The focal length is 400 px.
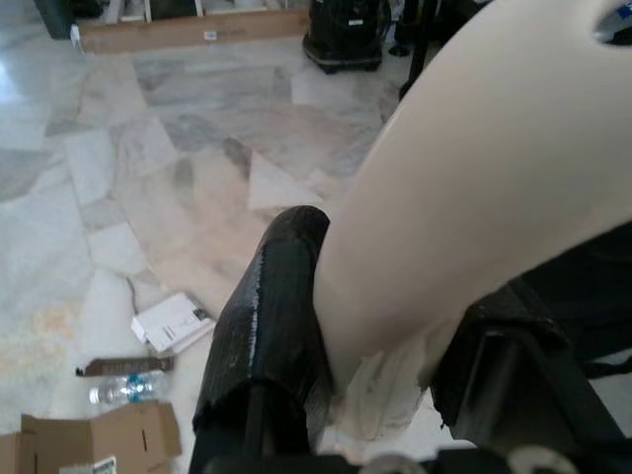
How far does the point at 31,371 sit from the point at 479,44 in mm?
1015

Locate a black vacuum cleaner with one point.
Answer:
[347, 36]

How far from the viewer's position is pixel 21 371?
0.811m

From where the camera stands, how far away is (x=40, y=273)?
95.8 cm

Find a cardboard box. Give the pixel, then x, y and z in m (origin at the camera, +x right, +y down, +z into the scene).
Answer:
(93, 439), at (-0.409, 0.384, 0.723)

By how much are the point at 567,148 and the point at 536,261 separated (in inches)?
1.09

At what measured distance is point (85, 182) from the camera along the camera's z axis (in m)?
1.162

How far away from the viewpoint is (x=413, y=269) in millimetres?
87

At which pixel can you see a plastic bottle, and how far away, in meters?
[124, 390], 0.765 meters

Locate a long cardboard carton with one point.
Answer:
(188, 30)

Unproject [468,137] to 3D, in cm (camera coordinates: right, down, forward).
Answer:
(2.7, -1.6, 7.0)

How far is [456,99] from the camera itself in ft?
0.233

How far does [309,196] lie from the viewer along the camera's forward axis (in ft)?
3.789

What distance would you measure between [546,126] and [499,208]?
16mm

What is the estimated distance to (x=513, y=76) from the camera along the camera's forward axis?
65 mm

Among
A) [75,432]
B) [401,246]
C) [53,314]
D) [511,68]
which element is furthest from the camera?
[53,314]

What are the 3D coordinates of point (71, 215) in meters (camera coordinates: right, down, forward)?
(-0.666, -0.039, 1.076)

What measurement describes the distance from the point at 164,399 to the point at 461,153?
0.854 meters

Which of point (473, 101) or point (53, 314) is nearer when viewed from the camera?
point (473, 101)

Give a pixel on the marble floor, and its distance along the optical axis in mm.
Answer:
(149, 149), 1265 mm

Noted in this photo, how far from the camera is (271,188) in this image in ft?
3.841

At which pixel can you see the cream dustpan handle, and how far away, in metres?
(495, 188), 0.070 metres

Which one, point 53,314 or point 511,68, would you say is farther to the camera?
point 53,314
